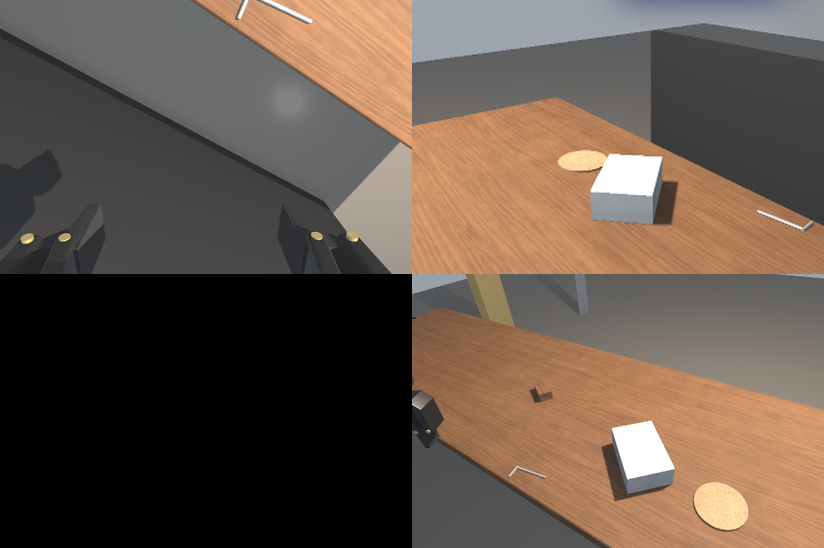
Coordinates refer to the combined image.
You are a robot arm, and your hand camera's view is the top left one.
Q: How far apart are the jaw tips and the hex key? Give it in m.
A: Approximately 0.240 m
